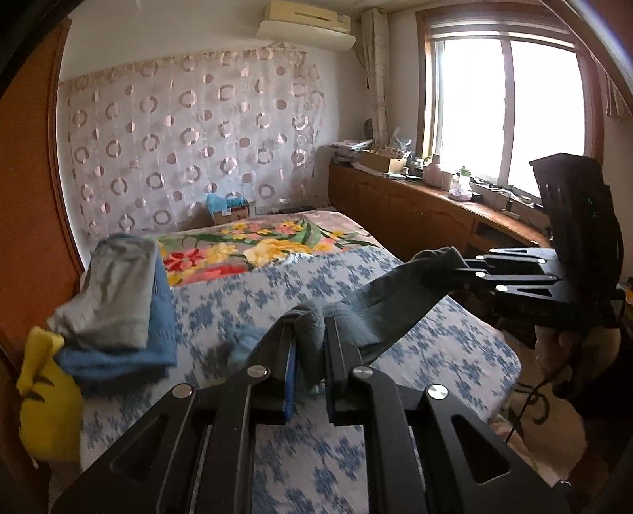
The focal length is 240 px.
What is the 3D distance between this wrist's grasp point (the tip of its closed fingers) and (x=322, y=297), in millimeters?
306

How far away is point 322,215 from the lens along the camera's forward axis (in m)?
1.520

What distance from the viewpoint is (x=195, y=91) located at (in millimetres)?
1337

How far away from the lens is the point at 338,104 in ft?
6.151

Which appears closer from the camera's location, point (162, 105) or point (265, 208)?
point (162, 105)

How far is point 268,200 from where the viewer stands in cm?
204.2

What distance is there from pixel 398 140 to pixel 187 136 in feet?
5.536

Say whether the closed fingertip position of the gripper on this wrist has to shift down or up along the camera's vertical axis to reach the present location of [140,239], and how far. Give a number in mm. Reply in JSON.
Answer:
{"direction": "up", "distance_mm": 83}

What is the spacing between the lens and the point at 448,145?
156.8 cm

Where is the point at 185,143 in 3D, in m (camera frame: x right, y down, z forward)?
(-0.941, -0.936, 1.515)

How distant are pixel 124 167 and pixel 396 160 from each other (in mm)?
2081

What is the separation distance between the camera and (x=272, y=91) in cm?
158.7

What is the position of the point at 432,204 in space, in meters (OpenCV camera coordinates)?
(0.776, -0.398, 1.385)

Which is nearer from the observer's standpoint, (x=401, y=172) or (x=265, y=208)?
(x=401, y=172)

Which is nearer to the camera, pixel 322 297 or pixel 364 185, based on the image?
pixel 322 297

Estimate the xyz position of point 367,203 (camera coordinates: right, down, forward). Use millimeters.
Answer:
(459, -517, 1891)

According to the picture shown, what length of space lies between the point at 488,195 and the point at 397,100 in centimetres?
113.3

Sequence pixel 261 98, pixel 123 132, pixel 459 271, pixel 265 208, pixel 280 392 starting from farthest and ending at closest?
pixel 265 208 > pixel 261 98 > pixel 123 132 > pixel 459 271 > pixel 280 392

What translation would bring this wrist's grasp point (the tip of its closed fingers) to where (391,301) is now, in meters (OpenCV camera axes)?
(0.057, -0.011, 0.032)

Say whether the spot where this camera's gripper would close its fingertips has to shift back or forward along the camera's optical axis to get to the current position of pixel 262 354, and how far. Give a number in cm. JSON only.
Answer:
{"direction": "back", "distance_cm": 4.4}

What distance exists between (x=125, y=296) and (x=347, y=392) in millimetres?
308

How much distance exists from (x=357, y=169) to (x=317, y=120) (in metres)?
0.576

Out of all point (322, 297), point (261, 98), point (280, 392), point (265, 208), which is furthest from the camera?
point (265, 208)

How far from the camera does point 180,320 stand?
0.364m

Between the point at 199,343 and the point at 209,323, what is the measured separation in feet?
0.142

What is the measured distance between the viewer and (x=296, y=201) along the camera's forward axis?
84.92 inches

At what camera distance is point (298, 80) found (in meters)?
1.617
